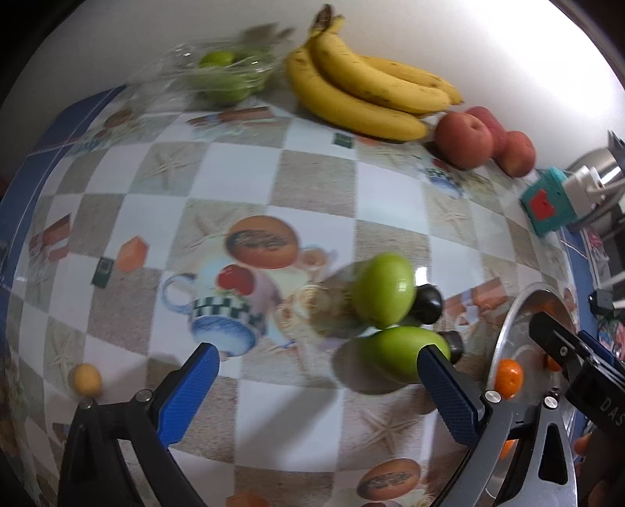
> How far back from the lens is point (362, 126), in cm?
approximately 20.5 cm
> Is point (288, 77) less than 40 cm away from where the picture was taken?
yep
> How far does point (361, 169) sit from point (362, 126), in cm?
approximately 5.5 cm
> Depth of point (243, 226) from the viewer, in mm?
approximately 165 mm
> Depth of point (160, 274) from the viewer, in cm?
approximately 14.4 cm
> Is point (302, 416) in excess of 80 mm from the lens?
yep
